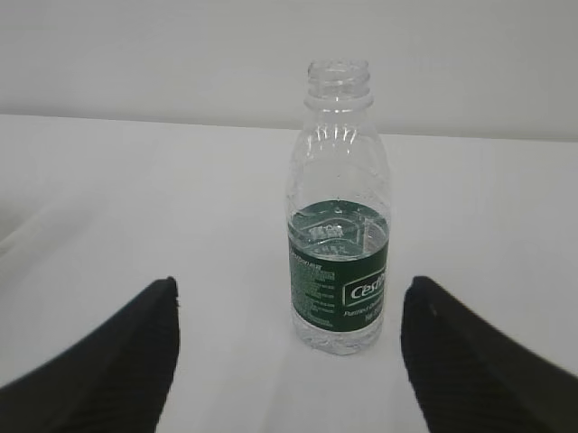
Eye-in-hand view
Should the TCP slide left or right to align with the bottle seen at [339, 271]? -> Right
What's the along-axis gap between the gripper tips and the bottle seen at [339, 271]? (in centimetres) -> About 11.3 centimetres
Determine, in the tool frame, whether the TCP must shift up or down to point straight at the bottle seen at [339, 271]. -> Down
